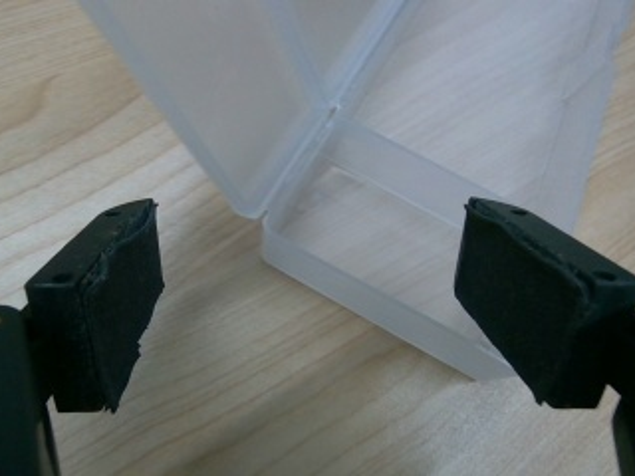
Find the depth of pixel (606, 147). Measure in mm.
163 mm
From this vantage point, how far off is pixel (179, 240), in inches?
4.6 in
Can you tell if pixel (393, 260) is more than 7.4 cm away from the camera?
yes
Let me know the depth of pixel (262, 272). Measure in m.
0.119 m
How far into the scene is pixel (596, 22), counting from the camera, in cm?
19.4 cm
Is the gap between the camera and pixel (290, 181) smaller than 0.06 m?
no
